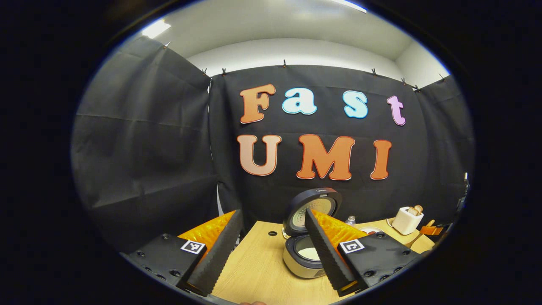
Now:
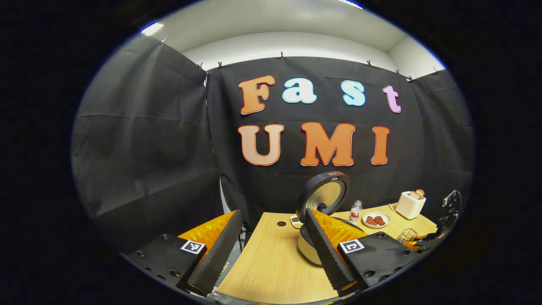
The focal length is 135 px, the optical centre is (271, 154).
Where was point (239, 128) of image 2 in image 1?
[238, 137]
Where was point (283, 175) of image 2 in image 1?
[279, 186]
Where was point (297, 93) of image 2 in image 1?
[297, 103]
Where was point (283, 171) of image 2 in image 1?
[279, 182]
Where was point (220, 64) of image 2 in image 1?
[224, 71]
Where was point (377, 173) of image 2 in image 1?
[376, 188]
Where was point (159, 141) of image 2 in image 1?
[158, 146]
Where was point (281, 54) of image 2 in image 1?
[284, 62]
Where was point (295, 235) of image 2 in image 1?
[283, 245]
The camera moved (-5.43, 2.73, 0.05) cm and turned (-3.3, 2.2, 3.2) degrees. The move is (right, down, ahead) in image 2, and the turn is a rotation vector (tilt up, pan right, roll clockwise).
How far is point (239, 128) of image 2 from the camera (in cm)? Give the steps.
Same point in image 1: (238, 137)
Lens distortion: small
With the camera's turn undone = (238, 137) rotated by (3.3, -2.2, -3.2) degrees = (231, 131)
Shift in x = 231 − 239 = -8 px, too small to triangulate
Depth by eye ≈ 94.3 cm
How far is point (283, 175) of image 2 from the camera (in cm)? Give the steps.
Same point in image 1: (279, 186)
Lens distortion: too large to triangulate
Depth by eye ≈ 91.3 cm
